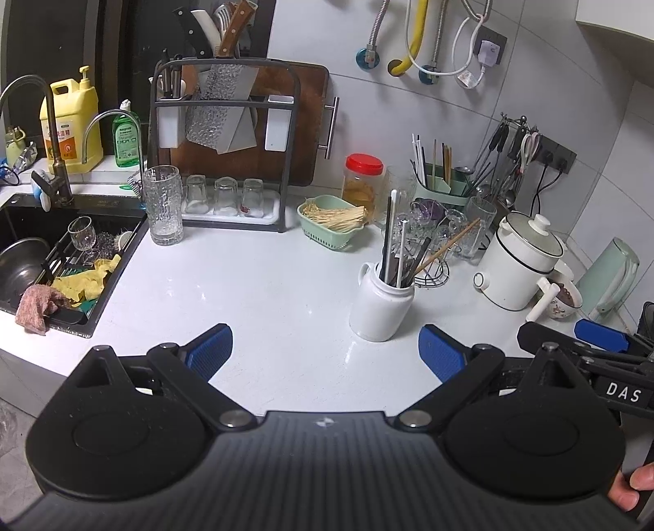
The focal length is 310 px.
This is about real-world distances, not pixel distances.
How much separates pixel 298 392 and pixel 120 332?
0.991 ft

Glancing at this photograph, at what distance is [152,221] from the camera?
55.3cm

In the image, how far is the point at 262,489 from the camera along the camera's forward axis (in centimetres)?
4.0

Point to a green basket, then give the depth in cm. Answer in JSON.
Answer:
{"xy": [331, 222], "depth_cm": 66.3}

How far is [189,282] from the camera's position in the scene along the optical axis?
0.526 meters

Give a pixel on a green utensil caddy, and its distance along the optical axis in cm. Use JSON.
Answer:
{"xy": [440, 188], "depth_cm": 75.1}

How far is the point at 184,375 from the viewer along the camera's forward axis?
0.077 metres

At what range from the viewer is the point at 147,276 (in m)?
0.513

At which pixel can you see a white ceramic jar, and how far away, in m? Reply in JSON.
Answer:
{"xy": [382, 308], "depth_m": 0.456}

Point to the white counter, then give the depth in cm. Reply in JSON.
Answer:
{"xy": [254, 294], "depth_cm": 53.8}

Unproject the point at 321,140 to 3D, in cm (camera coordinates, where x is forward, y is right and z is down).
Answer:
(68.4, -1.0, -27.4)

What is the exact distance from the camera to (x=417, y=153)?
660 mm

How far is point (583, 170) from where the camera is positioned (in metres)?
0.793

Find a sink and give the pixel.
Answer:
(15, 223)

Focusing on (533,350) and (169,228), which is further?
(169,228)

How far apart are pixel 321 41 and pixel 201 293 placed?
58.9 centimetres

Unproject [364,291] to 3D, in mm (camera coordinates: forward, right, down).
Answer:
(468, 59, 51)

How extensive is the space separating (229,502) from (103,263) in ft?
2.190

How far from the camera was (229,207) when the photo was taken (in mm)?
688

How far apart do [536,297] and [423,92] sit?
1.953ft

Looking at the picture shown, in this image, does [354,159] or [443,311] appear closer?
[443,311]

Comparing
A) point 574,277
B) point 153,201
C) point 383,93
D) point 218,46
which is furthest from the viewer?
point 574,277

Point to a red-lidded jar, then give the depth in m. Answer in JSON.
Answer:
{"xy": [364, 184], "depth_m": 0.711}
